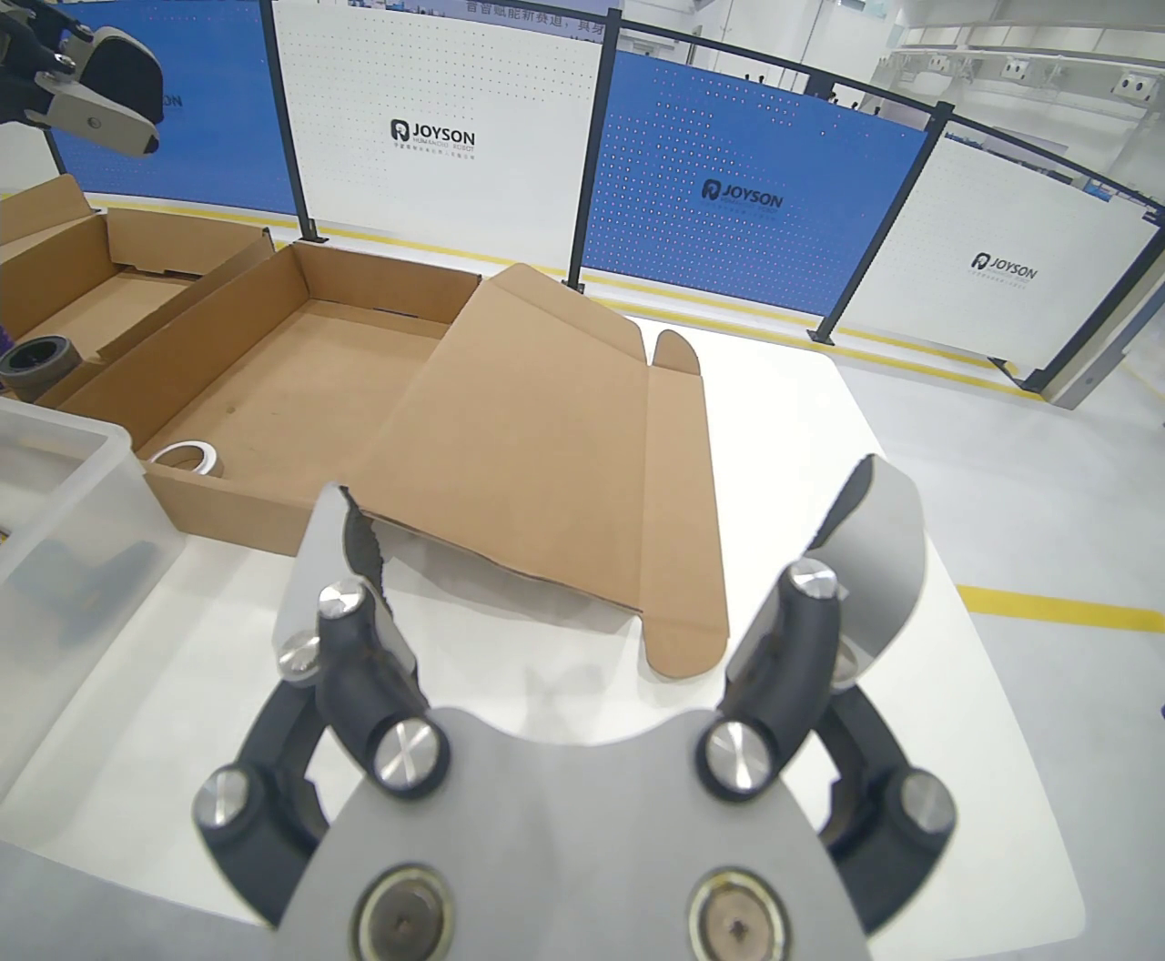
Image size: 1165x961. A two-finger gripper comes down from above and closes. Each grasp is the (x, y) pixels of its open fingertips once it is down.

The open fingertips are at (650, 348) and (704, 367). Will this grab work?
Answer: Yes

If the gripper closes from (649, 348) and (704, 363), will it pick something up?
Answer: Yes

